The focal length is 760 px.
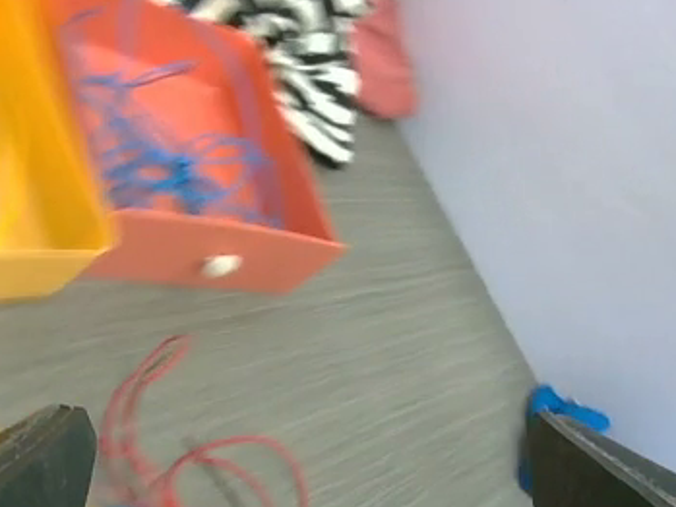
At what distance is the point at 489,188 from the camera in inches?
33.67

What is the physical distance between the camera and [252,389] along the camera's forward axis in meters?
0.487

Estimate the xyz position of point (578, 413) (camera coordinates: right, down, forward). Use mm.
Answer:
(226, 150, 706)

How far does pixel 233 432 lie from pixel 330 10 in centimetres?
39.7

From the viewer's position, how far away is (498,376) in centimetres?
72.8

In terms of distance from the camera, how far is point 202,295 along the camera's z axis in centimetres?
50.3

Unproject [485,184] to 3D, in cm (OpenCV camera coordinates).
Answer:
(16.3, -7.4, 85.8)

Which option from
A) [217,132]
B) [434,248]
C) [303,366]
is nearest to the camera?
[303,366]

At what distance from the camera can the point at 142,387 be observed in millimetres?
427

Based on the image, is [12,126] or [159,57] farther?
[159,57]

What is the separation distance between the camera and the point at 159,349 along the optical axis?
45.2 cm

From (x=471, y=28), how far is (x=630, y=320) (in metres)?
0.360

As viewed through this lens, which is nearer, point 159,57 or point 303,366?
point 303,366

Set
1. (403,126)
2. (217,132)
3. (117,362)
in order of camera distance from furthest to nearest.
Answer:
1. (403,126)
2. (217,132)
3. (117,362)

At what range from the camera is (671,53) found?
741 millimetres

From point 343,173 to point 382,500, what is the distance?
32.5cm

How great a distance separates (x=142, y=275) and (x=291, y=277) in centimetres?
11.4

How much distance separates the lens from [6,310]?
15.49 inches

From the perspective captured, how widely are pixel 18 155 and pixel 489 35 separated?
1.867ft

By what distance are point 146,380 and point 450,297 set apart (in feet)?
1.253

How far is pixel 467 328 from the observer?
73.4 cm

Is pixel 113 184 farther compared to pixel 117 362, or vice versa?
pixel 113 184

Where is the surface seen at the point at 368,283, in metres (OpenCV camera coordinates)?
(0.026, 0.027, 0.654)
